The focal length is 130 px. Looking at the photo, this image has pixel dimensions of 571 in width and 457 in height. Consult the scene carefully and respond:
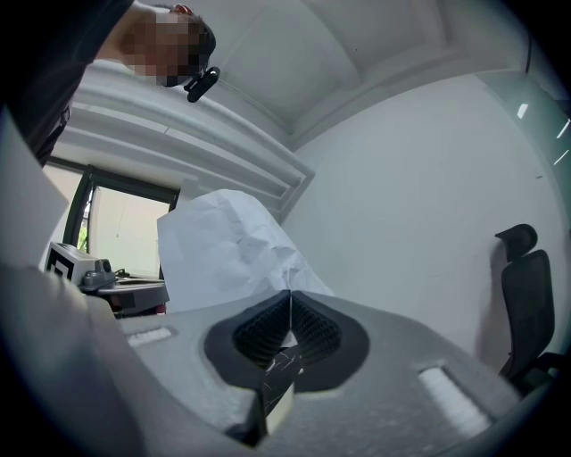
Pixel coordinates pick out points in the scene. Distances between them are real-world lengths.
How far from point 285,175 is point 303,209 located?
1.227 feet

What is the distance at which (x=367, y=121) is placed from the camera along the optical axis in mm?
898

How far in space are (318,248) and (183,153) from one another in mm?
1368

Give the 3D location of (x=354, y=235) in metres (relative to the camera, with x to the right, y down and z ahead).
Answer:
(0.475, 0.065, 0.899)

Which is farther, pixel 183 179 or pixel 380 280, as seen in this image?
pixel 183 179

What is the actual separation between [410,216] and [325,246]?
64.1 cm

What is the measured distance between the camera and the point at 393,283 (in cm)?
66.4

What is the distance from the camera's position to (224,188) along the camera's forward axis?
1.109 meters

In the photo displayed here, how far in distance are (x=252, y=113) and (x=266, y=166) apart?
93.0 cm

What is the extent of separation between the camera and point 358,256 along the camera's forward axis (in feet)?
2.803

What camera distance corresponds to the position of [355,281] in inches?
32.81

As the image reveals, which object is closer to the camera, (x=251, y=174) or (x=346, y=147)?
(x=346, y=147)

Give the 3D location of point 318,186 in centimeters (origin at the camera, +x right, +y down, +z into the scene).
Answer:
(28.4, -36.6, 118.7)

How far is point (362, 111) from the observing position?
0.932m

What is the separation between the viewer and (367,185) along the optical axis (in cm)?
87.4

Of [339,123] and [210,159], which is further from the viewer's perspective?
[339,123]

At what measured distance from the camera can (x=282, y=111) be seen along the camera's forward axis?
1.521m
